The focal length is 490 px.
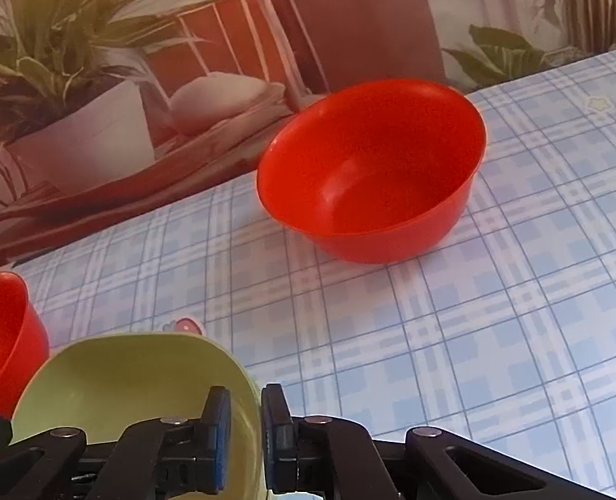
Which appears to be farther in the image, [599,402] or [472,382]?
[472,382]

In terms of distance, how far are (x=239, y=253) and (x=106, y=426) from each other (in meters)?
0.150

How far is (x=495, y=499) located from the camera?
63 millimetres

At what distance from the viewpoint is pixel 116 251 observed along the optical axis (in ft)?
1.188

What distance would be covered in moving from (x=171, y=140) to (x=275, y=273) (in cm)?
23.1

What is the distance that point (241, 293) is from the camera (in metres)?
0.288

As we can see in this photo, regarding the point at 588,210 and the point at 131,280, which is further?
the point at 131,280

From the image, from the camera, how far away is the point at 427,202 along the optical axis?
0.924ft

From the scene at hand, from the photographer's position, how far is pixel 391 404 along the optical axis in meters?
0.215

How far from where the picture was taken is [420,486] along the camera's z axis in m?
0.078

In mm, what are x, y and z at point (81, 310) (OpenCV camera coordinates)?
(-160, 42, 328)

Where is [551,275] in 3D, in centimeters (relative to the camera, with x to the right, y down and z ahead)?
(12.1, 1.1, 22.7)

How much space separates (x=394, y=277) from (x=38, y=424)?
186 mm

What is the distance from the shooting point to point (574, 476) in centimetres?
16.5

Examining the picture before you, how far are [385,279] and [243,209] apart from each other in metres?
0.124

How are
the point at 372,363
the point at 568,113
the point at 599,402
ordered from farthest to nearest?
the point at 568,113 > the point at 372,363 > the point at 599,402

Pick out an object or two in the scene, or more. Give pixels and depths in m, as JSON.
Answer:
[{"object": "plaid tablecloth", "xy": [567, 347], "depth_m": 0.201}]

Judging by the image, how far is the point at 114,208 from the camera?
19.49 inches
